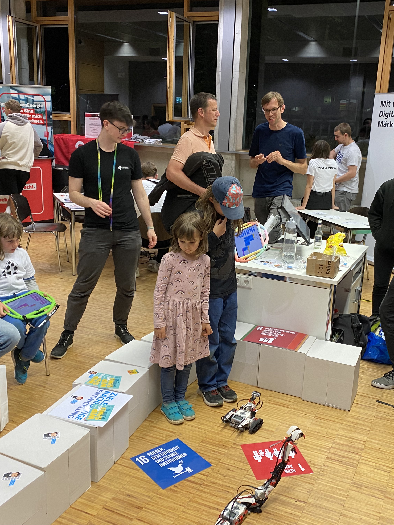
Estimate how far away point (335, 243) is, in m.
3.803
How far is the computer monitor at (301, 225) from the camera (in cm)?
411.3
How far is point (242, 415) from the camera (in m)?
2.908
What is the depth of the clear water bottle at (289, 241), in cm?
358.2
